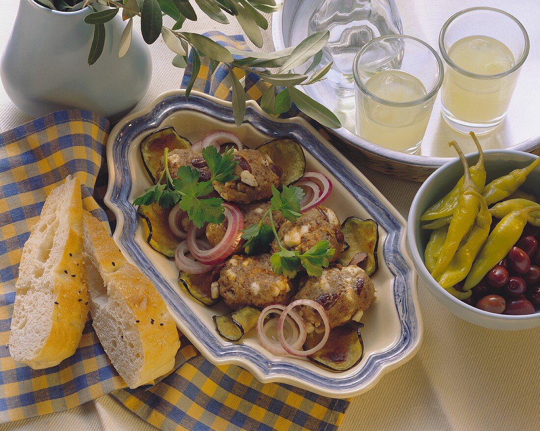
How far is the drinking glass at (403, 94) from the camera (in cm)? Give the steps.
Opposite edges: (399, 35), (400, 152)
Actual size ≈ 10.0 cm
Size in the image = √((400 - 399)² + (152 - 35)²) = 117 px
Focal length ≈ 930 px
Distance from the camera = focal length · actual size / size in the image = 930 · 10.0 / 117 = 79.5 cm
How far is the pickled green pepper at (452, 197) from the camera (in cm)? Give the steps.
Opposite edges: (473, 132), (422, 221)
Actual size ≈ 8.0 cm
Size in the image = √((473 - 422)² + (221 - 132)²) = 103 px
Distance from the camera = focal length · actual size / size in the image = 930 · 8.0 / 103 = 72.2 cm
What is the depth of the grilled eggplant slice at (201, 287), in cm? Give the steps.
Opposite edges: (178, 278), (216, 278)
Actual size ≈ 3.2 cm
Size in the image = 216 - 178 = 38 px
Distance from the camera = focal length · actual size / size in the image = 930 · 3.2 / 38 = 78.3 cm
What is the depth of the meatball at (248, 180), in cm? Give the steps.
Opposite edges: (213, 182), (280, 182)
Actual size ≈ 5.4 cm
Size in the image = 280 - 213 = 67 px
Distance from the camera = focal length · actual size / size in the image = 930 · 5.4 / 67 = 75.0 cm
